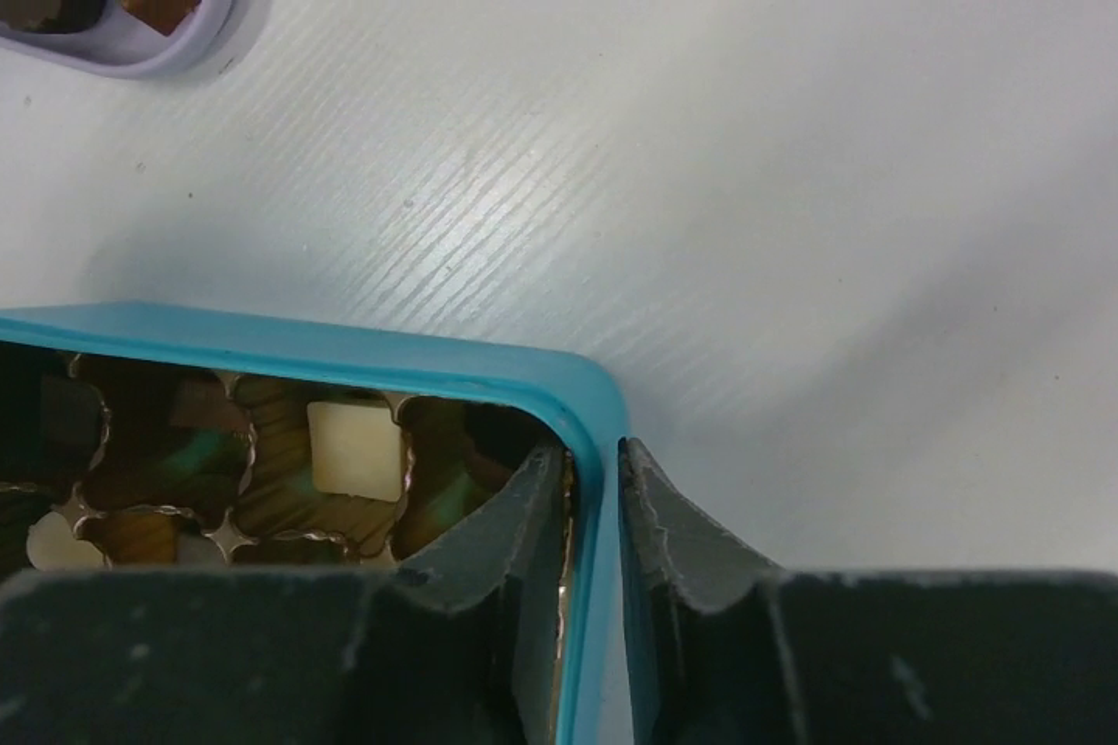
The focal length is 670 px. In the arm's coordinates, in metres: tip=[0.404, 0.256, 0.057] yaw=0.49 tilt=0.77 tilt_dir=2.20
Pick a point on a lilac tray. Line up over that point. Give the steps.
Lilac tray: pixel (121, 50)
Where the gripper would land: (589, 450)
Offset right in the image ≈ -0.144 m
Offset up in the image ≈ 0.105 m
Image right, in the arm's axes = (cos(yaw), sin(yaw)) = (cos(0.49), sin(0.49)) = (0.882, 0.471)
Image up, in the arm's axes = (-sin(yaw), cos(yaw)) = (-0.471, 0.882)
Move = offset right × image right + offset up × image up = -0.144 × (0.882, 0.471) + 0.105 × (-0.471, 0.882) = (-0.176, 0.025) m
New position = tip + move = (0.404, 0.256) + (-0.176, 0.025) = (0.228, 0.281) m
Distance to move = √((-0.176)² + 0.025²) = 0.178 m
Lined up before the move (within 0.02 m)? 0.178 ≥ 0.02, so no
